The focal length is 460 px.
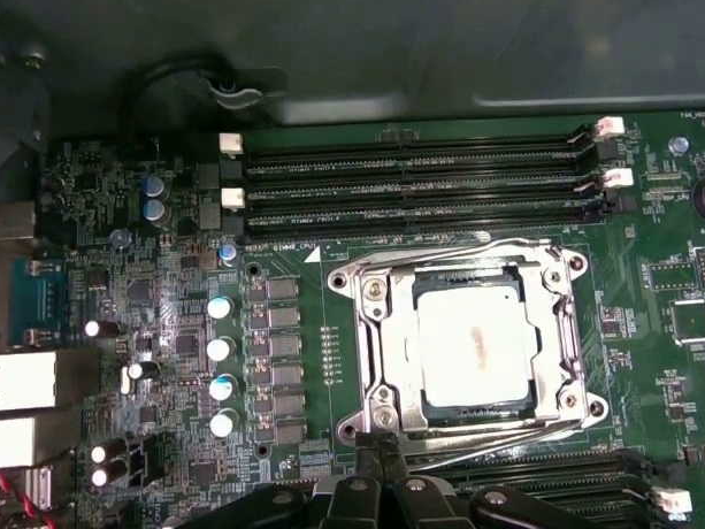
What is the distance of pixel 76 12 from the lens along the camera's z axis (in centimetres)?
11.4

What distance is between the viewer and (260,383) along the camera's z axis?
6.55 inches

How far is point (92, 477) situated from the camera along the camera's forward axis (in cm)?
14.8

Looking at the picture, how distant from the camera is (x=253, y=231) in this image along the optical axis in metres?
0.169

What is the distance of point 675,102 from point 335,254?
0.512 ft

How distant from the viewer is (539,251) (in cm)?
17.7

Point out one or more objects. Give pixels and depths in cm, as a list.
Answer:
- cpu cover [567, 332]: 17.1 cm

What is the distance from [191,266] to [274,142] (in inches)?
2.30

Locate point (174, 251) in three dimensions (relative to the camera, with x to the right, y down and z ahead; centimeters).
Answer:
(-6.8, -0.5, 17.2)

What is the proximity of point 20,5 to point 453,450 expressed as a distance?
0.186m

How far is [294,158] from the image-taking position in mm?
176

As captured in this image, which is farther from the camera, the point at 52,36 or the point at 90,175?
the point at 90,175

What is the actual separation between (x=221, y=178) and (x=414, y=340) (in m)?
0.090

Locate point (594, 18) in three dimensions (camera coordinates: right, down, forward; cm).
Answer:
(7.1, -7.2, 13.4)

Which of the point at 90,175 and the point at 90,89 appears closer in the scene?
the point at 90,89

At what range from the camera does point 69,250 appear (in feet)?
0.545

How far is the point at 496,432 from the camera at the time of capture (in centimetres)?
16.7

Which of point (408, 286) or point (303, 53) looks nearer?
point (303, 53)
